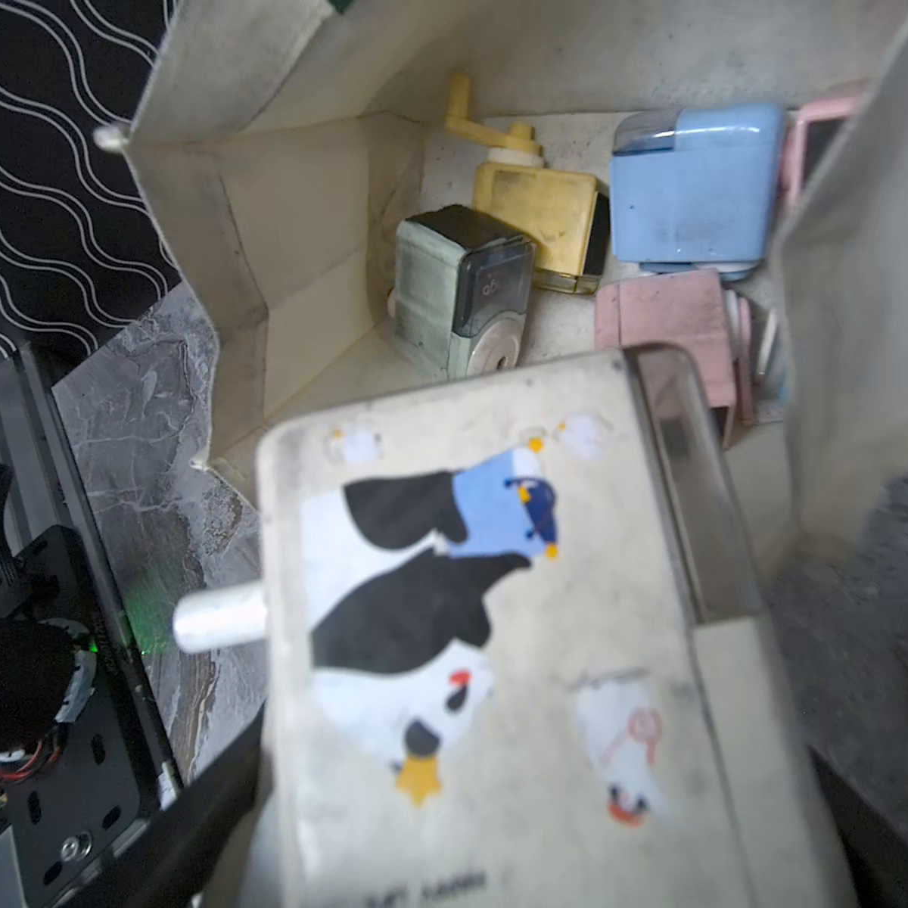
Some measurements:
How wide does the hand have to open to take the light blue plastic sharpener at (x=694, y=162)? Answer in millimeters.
Probably around 76mm.

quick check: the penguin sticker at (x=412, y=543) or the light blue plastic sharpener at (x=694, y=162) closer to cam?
Closer: the penguin sticker

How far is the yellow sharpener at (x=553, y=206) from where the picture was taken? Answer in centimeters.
It's 27.0cm away.

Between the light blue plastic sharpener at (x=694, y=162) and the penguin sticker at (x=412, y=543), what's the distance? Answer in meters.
I'd say 0.221m.

